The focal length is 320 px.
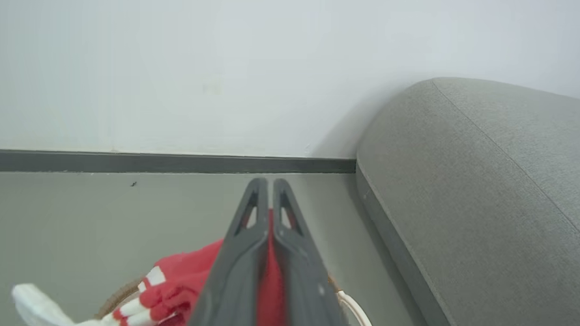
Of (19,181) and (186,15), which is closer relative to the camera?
(186,15)

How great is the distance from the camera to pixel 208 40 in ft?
1.566

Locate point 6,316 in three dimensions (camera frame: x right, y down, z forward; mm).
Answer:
(-387, 210, 379)

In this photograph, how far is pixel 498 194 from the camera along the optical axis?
43.5 centimetres

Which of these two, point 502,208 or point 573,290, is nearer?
point 573,290

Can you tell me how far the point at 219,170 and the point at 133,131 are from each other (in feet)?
0.653

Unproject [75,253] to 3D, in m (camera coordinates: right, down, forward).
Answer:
(-0.343, 0.145, 0.470)

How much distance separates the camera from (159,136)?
58.2cm

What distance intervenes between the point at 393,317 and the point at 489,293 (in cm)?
20.5

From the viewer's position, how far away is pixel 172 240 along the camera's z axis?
54.4cm

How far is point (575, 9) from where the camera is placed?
0.614m

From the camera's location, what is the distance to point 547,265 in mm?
377

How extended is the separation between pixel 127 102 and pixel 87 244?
247mm

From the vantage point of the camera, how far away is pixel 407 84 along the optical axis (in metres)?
0.655

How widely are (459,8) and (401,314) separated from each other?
0.556 metres

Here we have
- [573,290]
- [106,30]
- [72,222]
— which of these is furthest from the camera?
[72,222]

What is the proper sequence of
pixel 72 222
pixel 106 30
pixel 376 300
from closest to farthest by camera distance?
pixel 106 30
pixel 72 222
pixel 376 300

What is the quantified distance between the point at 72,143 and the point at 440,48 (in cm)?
69.8

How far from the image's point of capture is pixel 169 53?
0.474m

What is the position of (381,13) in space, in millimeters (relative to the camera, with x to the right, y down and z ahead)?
(149, -242, 527)

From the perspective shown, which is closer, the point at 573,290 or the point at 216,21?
the point at 573,290

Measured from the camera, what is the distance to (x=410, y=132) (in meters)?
0.561

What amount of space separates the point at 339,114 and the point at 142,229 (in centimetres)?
44.6
